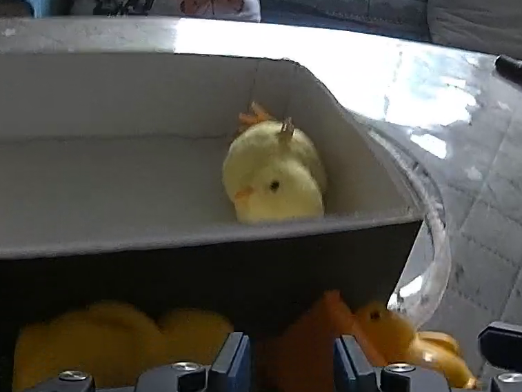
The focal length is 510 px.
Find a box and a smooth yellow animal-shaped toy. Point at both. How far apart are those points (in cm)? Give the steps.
Box: at (7, 192), depth ≈ 28.4 cm
Smooth yellow animal-shaped toy: at (275, 177), depth ≈ 27.0 cm
Gap across the image ≈ 16.9 cm
Depth gap = 28.4 - 27.0 = 1.4 cm
Straight-line distance = sqrt(gap across the image^2 + depth gap^2) = sqrt(16.9^2 + 1.4^2) = 17.0 cm
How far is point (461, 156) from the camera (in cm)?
44.0
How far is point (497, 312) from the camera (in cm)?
29.1
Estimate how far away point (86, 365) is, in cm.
16.9
